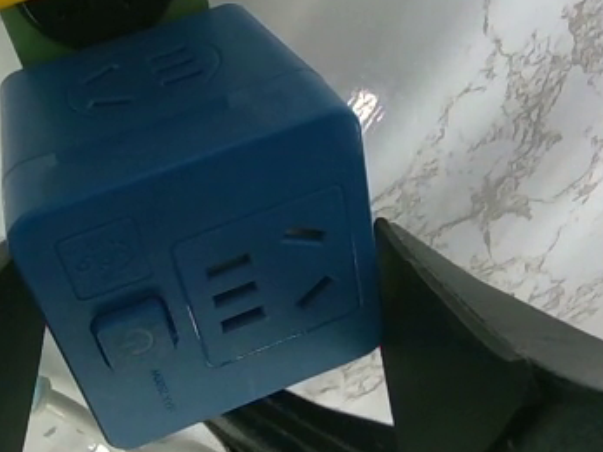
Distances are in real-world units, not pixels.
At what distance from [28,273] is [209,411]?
0.05 meters

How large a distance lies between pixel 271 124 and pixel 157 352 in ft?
0.15

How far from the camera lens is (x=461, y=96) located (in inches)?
9.26

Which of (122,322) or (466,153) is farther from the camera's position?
(466,153)

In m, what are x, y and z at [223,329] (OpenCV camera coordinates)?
(-0.014, 0.018, 0.124)

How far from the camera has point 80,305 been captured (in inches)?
4.30

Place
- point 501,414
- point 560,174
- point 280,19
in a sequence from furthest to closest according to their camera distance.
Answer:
point 560,174
point 280,19
point 501,414

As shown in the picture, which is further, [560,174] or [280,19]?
[560,174]

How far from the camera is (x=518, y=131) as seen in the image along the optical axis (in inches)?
10.02

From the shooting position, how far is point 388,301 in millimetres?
140

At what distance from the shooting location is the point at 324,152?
0.361ft

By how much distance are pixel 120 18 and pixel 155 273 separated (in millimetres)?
58

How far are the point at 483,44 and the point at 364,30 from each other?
0.05m

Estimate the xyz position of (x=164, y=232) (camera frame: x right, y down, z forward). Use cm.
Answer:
(-2.2, 0.1, 10.8)

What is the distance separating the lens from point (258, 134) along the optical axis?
0.345 ft

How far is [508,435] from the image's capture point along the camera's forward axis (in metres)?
0.09

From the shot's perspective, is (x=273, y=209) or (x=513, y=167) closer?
(x=273, y=209)

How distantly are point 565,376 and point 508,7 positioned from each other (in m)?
0.17

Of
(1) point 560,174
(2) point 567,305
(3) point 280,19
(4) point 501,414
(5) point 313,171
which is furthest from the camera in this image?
(2) point 567,305

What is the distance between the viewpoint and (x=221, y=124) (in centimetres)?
10.9

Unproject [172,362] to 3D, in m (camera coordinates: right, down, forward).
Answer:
(-0.023, 0.024, 0.123)

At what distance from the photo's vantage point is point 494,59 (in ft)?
0.76

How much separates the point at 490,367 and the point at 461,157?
169mm
